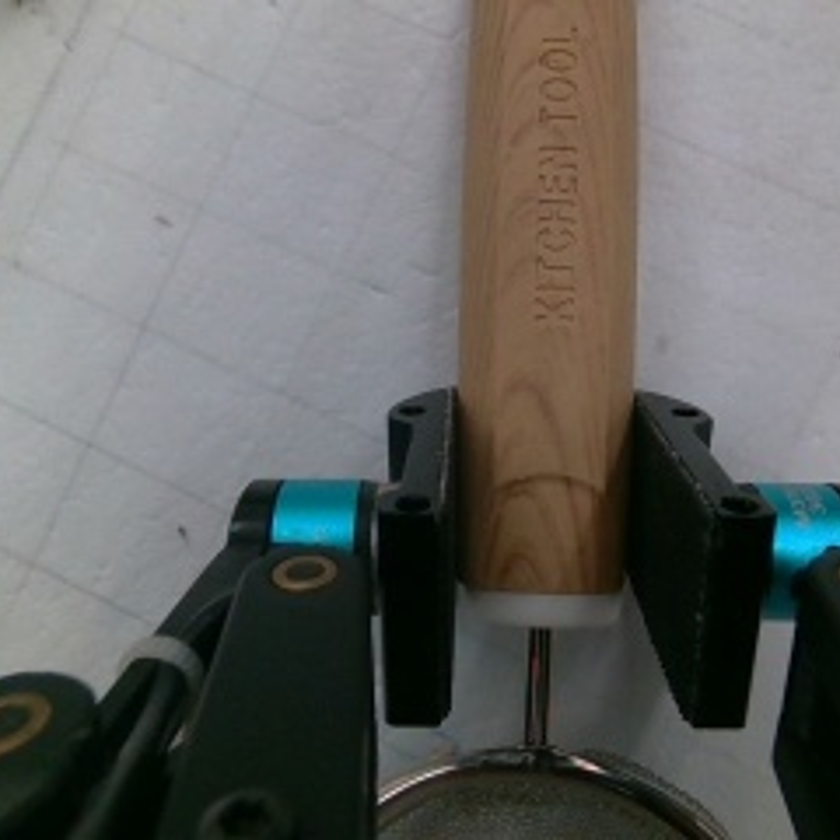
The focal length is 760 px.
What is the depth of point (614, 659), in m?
0.109
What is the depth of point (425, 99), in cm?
11.4
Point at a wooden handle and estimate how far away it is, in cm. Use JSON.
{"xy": [554, 113], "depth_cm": 8.5}
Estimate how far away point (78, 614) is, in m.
0.112
